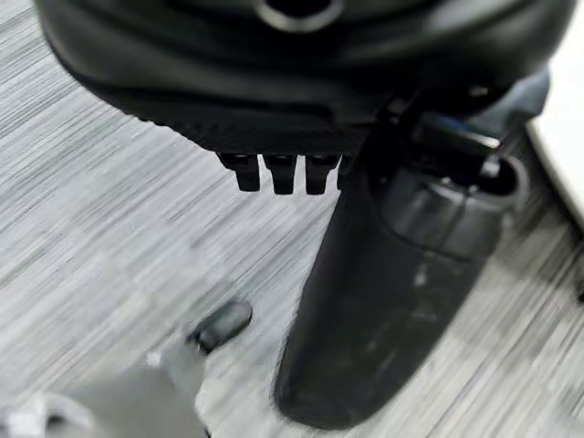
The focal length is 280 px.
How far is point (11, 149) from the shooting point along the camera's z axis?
2.011ft

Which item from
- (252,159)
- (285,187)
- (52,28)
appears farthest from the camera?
(285,187)

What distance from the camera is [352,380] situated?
69 mm

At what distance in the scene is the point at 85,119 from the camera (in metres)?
0.652

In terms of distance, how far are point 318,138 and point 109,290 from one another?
664 mm

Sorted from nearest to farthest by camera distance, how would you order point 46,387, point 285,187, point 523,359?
1. point 285,187
2. point 46,387
3. point 523,359

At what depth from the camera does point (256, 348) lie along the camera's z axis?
0.604m

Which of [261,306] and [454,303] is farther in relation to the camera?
[261,306]

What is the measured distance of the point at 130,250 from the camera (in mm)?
599

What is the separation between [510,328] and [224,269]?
2.321 ft

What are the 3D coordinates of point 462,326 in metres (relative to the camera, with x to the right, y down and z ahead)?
(0.376, 0.228, 0.672)

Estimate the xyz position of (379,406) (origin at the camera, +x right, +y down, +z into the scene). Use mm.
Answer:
(19, 46, 73)

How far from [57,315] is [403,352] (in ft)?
2.386

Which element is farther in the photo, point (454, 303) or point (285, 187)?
point (285, 187)

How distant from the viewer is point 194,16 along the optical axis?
1.71 inches

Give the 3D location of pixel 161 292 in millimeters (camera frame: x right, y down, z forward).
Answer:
(-309, 129, 592)

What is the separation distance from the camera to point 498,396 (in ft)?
2.150

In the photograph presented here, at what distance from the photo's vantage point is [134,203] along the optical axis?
0.621m

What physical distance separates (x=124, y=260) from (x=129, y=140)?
11.18 inches

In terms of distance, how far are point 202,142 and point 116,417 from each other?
0.767ft

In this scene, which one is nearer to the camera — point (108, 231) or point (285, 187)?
point (285, 187)

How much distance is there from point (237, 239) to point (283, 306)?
0.605 feet

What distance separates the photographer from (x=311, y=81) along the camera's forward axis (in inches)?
2.08
